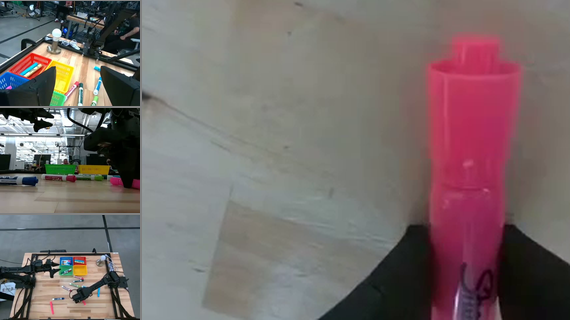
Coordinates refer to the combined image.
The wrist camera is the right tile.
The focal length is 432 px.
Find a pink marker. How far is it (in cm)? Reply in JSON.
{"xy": [468, 178], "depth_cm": 8.4}
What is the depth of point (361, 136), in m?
0.096
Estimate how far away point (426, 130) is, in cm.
9.5
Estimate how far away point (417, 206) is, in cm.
10.3
